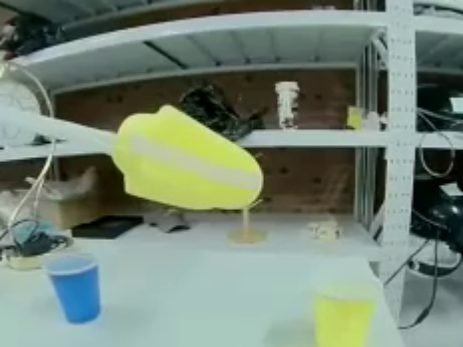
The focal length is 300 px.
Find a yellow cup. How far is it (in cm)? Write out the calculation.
Position in the image: (342, 308)
Endpoints: (316, 324), (370, 324)
Span in the image = 370 - 316 = 54 px
Actual span: about 5.3 cm
Distance from the camera = focal length * actual span / span in the image = 300 * 5.3 / 54 = 29.4 cm
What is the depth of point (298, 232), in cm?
131.5
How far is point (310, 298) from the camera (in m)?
0.420
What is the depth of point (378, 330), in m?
0.341
